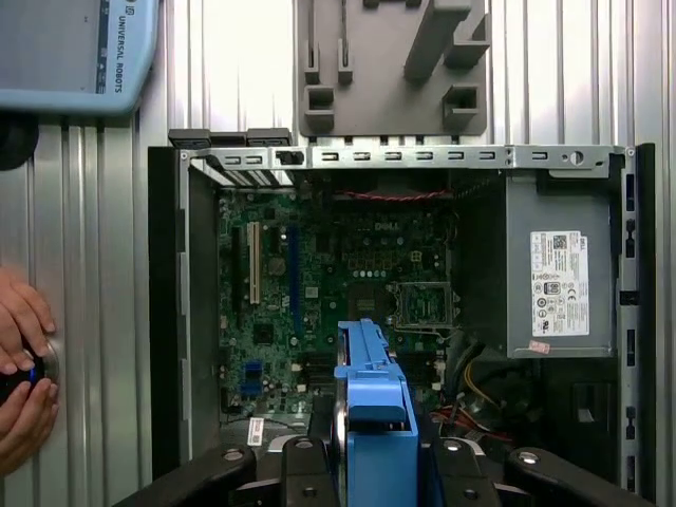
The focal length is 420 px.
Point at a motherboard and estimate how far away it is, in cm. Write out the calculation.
Position in the image: (308, 264)
Endpoints: (221, 306), (452, 306)
Apparent span = 452 - 221 = 231 px
True span: about 24.3 cm
Distance = focal length * true span / apparent span = 420 * 24.3 / 231 = 44.2 cm
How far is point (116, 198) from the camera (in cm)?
46.4
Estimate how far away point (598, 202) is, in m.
0.306
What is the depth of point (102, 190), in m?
0.465
